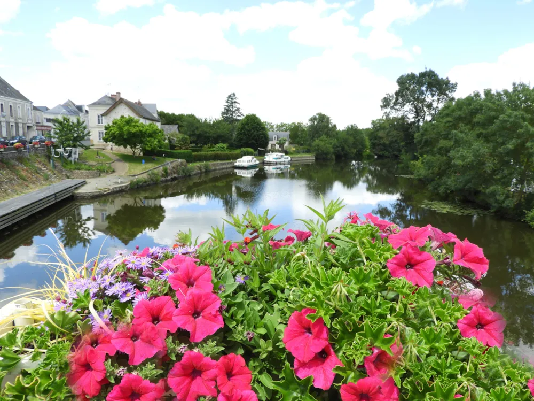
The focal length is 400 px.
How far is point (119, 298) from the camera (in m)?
0.599
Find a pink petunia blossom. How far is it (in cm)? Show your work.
Location: (138, 341)
Edge pixels: (111, 340), (165, 344)
Size in pixels = √((165 − 111)² + (344 − 340)²) = 54 px
Physical size ≈ 7.8 cm
Distance from the camera = focal length × physical size / size in pixels = 400 × 7.8 / 54 = 57.8 cm
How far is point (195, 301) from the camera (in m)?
0.588
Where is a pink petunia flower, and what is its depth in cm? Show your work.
Location: (305, 335)
Edge pixels: (304, 308), (306, 361)
Size in pixels = √((306 − 304)² + (361 − 308)²) = 53 px
Physical size ≈ 7.7 cm
Distance from the camera = focal length × physical size / size in pixels = 400 × 7.7 / 53 = 58.1 cm
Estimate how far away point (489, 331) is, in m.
0.590
